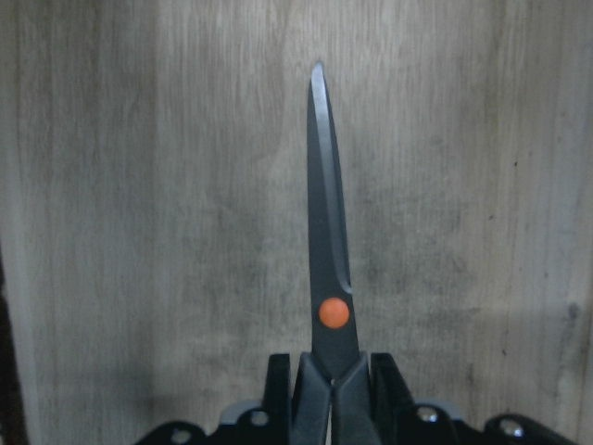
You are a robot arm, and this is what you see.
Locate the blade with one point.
(331,240)
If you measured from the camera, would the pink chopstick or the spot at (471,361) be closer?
Not visible.
